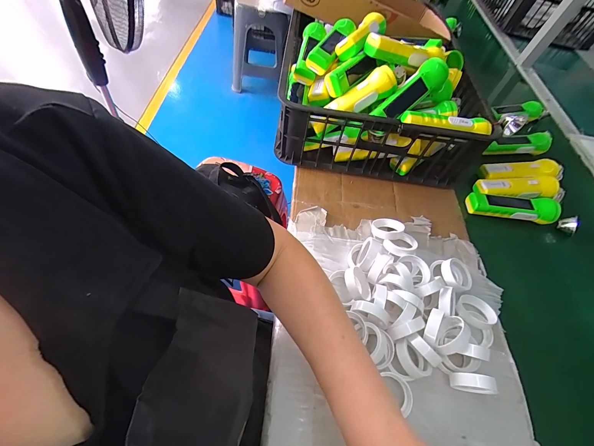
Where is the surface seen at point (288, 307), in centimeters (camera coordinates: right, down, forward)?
(-0.9, 8.9, 29.4)

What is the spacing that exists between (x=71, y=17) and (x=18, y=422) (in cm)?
80.1

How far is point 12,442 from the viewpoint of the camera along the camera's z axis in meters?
0.13

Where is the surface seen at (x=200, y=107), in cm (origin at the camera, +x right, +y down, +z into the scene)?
(-64.5, -77.0, 186.4)

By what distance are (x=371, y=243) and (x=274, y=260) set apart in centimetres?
17.9

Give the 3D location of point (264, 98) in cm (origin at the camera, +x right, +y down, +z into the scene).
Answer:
(-18.5, -70.3, 157.2)

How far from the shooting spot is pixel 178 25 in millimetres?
1474

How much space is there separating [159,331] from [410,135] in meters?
0.45

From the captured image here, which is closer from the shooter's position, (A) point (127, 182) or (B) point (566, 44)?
(A) point (127, 182)

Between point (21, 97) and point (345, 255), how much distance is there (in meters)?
0.40

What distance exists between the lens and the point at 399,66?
47.0 cm

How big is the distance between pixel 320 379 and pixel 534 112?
750mm

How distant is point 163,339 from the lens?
0.18m

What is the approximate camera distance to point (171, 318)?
183 mm

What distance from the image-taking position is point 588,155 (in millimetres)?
609

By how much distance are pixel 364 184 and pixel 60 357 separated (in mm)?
502

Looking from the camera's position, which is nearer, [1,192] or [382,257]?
[1,192]

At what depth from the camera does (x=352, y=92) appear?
0.47 meters

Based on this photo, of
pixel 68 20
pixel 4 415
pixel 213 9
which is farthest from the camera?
pixel 213 9

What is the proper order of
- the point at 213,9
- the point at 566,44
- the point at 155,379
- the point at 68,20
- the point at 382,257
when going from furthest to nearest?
the point at 213,9 → the point at 566,44 → the point at 68,20 → the point at 382,257 → the point at 155,379

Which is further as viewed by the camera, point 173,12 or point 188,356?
point 173,12

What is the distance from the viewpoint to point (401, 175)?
0.55 metres

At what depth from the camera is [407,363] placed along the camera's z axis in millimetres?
357
